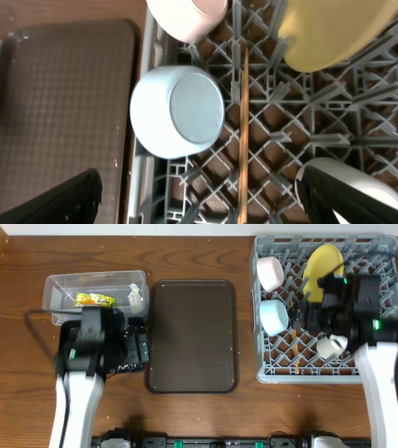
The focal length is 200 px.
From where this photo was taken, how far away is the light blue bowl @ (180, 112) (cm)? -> I'd estimate 21.3 cm.
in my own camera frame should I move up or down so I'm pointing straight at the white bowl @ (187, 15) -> I'd say up.
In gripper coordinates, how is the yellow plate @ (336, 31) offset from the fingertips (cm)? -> 13.4 cm to the right, 6.1 cm up and 13.8 cm forward in the gripper frame.
